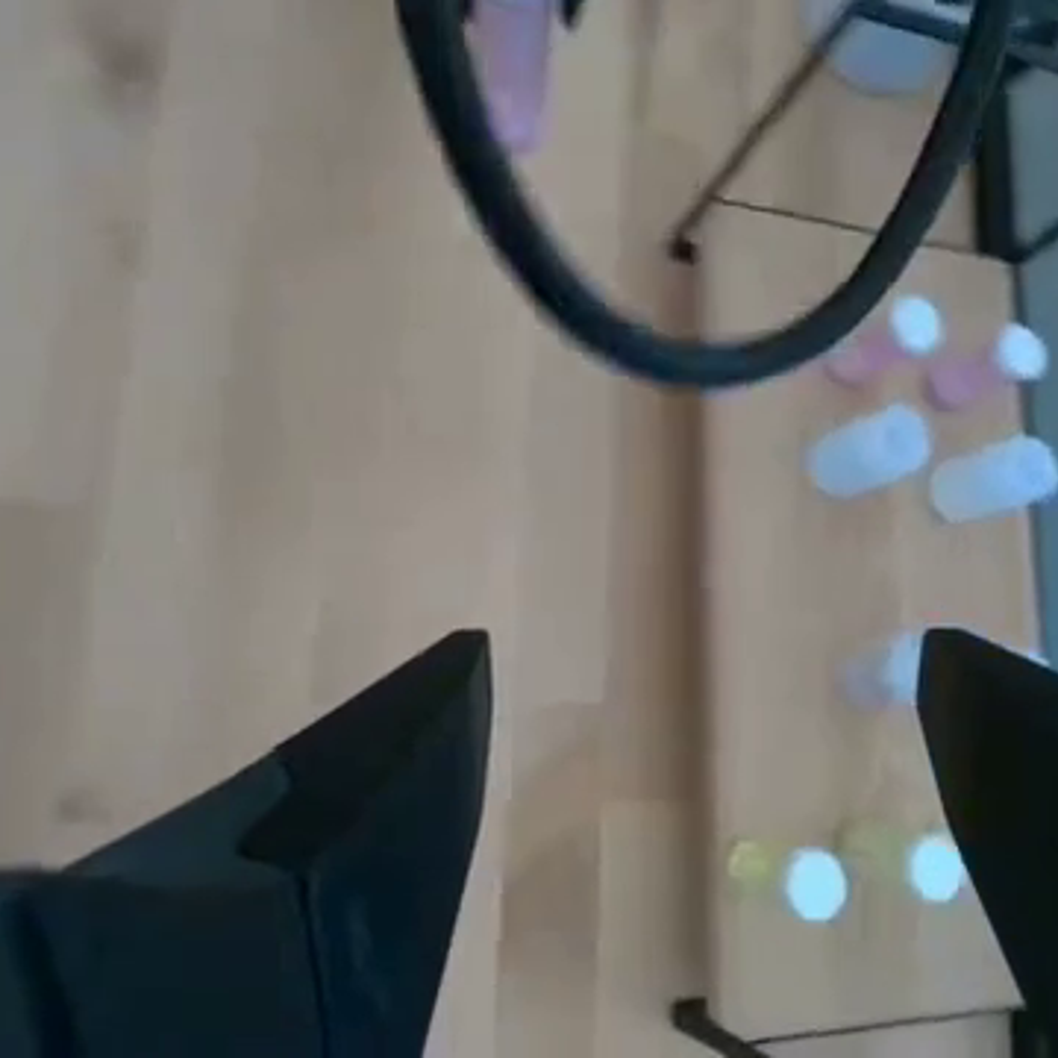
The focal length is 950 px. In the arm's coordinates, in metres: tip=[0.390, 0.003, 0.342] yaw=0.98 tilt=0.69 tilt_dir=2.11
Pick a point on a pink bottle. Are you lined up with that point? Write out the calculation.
Pink bottle: pixel (968, 377)
Going straight down, the gripper lands at: (364, 743)
Offset right in the image ≈ 0.285 m
Offset up in the image ≈ 0.186 m
Image right, in the arm's axes = (cos(yaw), sin(yaw)) = (cos(0.98), sin(0.98)) = (0.557, 0.830)
Image up, in the arm's axes = (-sin(yaw), cos(yaw)) = (-0.830, 0.557)
Move = offset right × image right + offset up × image up = 0.285 × (0.557, 0.830) + 0.186 × (-0.830, 0.557) = (0.004, 0.340) m
New position = tip + move = (0.390, 0.003) + (0.004, 0.340) = (0.394, 0.343) m
Length of the move = √(0.004² + 0.340²) = 0.340 m
Lined up (within 0.02 m)? 0.340 ≥ 0.02, so no
